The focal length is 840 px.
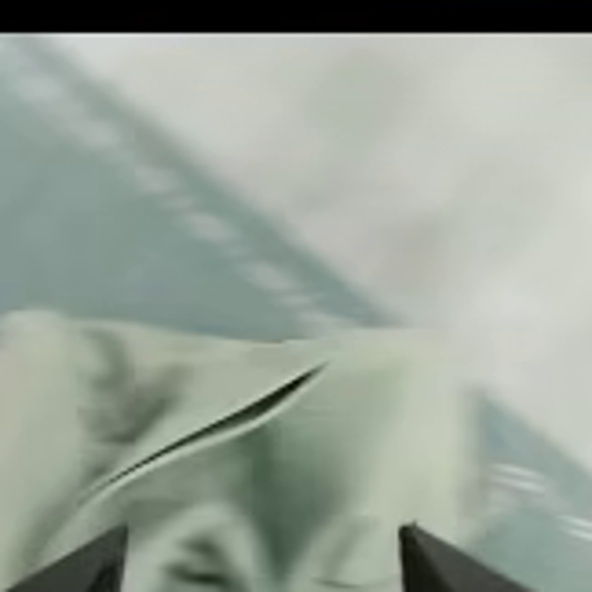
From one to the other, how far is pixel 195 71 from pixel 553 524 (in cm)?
24.3

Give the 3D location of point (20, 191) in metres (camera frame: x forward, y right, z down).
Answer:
(0.364, -0.119, -0.045)

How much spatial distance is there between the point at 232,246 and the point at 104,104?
8.5cm

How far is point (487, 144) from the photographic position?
35.6cm

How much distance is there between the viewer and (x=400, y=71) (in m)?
0.36

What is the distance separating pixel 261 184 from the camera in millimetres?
364

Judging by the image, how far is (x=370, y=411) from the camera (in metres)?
0.32

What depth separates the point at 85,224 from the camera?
0.36 metres

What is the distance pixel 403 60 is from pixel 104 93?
0.13 m

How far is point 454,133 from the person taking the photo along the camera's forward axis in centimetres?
35.8

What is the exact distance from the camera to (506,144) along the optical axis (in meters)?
0.35

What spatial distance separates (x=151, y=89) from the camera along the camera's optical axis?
37.6 centimetres

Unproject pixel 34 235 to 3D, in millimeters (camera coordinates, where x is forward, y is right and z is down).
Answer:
(360, -112, -26)

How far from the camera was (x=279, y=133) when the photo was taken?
36.7cm

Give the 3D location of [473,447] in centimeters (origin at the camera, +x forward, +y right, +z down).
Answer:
(33.9, 7.2, 6.2)

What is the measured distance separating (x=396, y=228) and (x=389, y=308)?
0.111 ft

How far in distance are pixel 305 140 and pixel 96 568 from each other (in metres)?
0.24

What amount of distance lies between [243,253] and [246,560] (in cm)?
12.6
